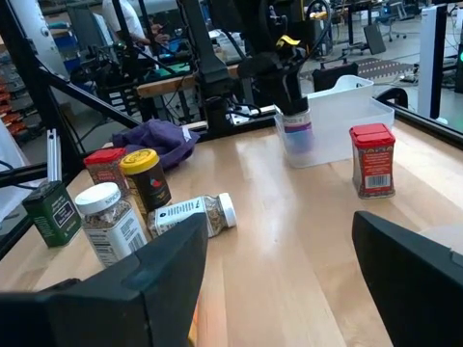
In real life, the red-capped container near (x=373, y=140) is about 9.7 cm long.
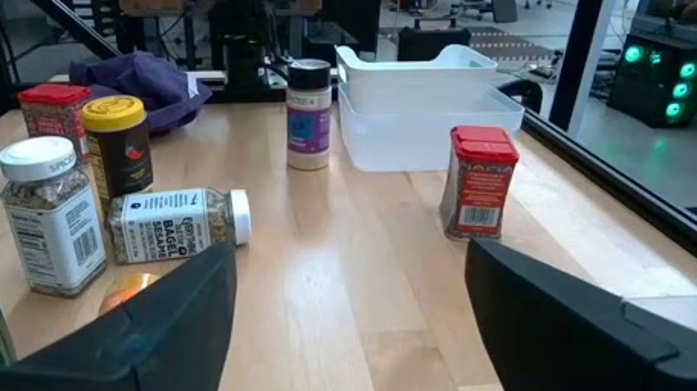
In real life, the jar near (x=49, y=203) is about 11.6 cm long.
